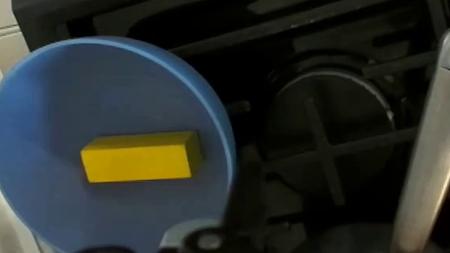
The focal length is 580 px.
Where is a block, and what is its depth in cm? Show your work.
Position in the image: (137, 161)
Edge pixels: (81, 162), (201, 153)
Size in pixels = sqrt((201 - 81)^2 + (162 - 153)^2) = 120 px
Physical size: about 8.8 cm
Depth = focal length * physical size / size in pixels = 580 * 8.8 / 120 = 42.5 cm
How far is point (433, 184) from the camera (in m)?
0.325
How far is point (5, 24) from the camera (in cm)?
55.1
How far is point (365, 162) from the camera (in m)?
0.444
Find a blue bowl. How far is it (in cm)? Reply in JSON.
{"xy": [47, 118], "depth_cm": 42.9}
